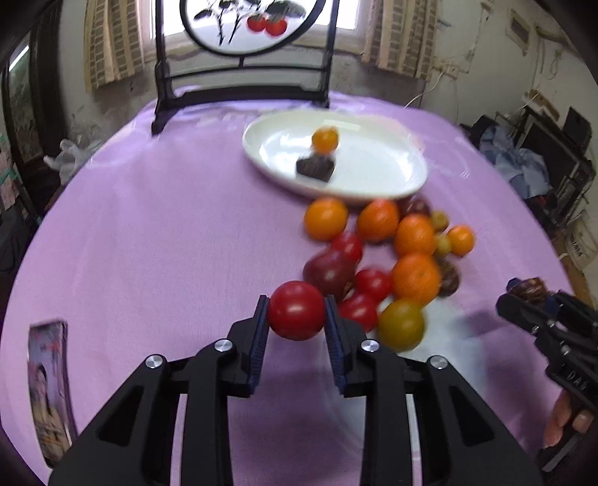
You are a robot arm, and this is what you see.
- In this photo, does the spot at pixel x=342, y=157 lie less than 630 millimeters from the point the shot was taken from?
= yes
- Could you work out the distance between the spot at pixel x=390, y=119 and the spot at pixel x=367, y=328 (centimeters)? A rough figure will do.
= 47
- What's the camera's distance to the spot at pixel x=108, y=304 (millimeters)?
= 150
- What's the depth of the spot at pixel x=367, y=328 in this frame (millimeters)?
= 147
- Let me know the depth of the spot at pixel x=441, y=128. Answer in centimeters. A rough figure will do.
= 47
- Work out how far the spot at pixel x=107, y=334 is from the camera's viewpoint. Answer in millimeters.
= 134
